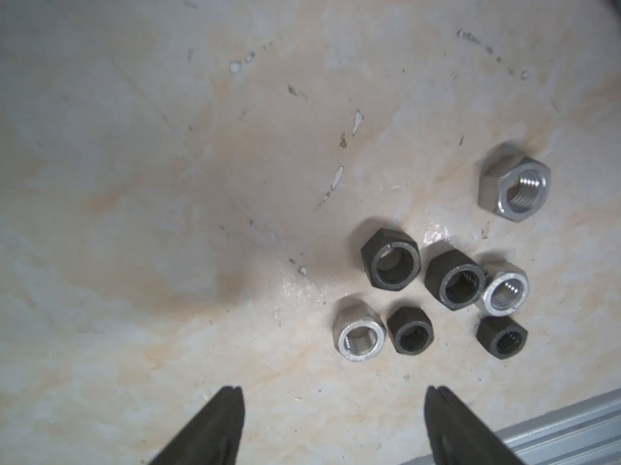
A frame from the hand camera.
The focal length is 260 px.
point (x=360, y=315) distance from lens	12 centimetres
point (x=257, y=260) distance from lens	12 centimetres
point (x=70, y=435) distance from lens	15 centimetres
point (x=254, y=80) distance from lens	10 centimetres
